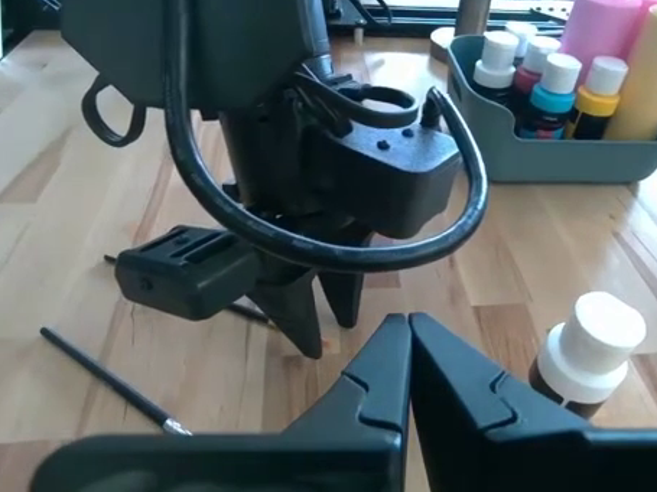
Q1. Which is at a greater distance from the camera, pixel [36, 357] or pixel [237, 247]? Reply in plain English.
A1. The more distant is pixel [36, 357].

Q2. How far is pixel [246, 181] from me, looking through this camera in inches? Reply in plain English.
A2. Estimated at 8.7 inches.

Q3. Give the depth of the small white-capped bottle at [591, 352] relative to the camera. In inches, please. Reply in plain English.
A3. Roughly 6.8 inches from the viewpoint.

